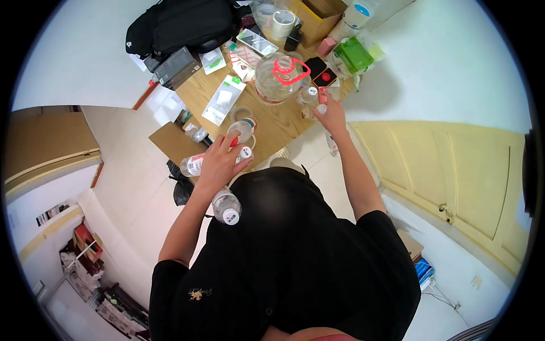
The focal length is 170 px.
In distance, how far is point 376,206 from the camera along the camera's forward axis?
37.0 centimetres

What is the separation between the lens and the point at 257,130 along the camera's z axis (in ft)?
2.460

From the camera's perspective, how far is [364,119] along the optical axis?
3.804ft

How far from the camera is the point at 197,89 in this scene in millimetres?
679

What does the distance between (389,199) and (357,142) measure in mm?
704

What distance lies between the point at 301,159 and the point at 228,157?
4.006ft

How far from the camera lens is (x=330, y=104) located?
1.605 ft

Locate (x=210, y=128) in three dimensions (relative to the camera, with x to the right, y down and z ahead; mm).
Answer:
(-266, -210, 731)

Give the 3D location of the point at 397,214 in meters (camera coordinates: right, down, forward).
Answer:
(1.328, 0.399, 1.408)

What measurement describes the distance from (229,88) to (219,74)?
0.355 ft

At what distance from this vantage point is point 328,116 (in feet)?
1.656

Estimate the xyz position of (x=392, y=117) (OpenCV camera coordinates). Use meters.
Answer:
(0.764, -0.363, 0.840)

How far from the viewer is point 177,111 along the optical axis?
1091 mm

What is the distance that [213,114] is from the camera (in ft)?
2.266

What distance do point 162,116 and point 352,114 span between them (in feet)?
5.216

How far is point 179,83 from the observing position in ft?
2.196

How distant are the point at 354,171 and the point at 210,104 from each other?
2.046 ft
